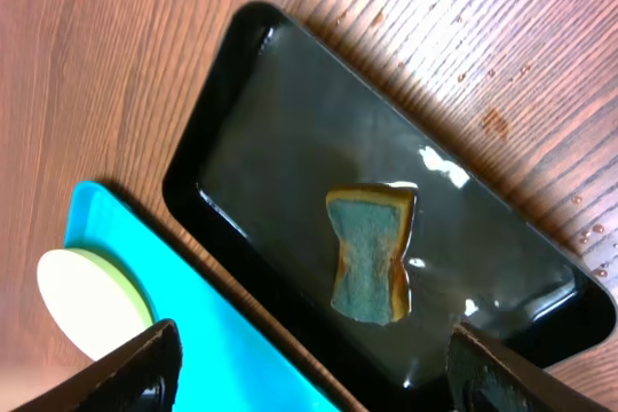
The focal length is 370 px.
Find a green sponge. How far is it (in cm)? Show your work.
Location: (367, 207)
Edges: (370, 184), (370, 322)
Size in pixels = 322 - 184 = 138 px
Actual size ~ 9.7 cm
Distance from the camera = focal length * actual size / size in pixels = 370 * 9.7 / 138 = 26.0 cm
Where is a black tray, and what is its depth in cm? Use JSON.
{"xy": [296, 132], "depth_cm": 27.0}
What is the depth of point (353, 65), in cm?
23.8
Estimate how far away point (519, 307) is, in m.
0.24
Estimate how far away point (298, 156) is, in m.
0.28
